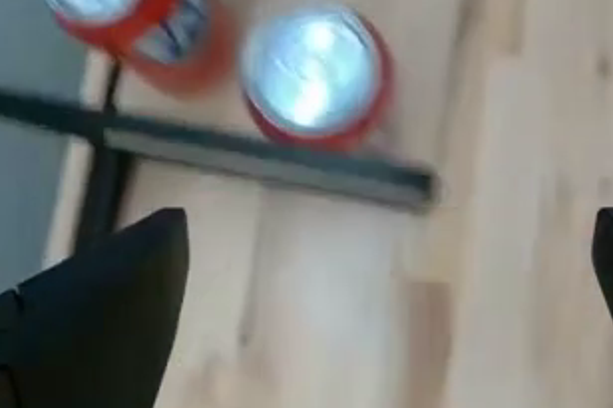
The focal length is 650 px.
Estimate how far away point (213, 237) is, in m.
0.42
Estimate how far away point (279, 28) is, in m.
0.27
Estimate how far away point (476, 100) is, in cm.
41.9
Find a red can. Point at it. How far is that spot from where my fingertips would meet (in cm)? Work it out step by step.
Where the fingertips would meet: at (392, 238), depth ≈ 11.0 cm
Red can: at (313, 74), depth ≈ 26.2 cm
Ahead = object depth - fingertip depth = 26.2 - 11.0 = 15.2 cm
Right of the fingertips ≈ -1.8 cm
Down from the fingertips ≈ -4.0 cm
Distance = √(ahead² + right² + down²) = √(15.2² + (-1.8)² + (-4.0)²) = 15.8 cm
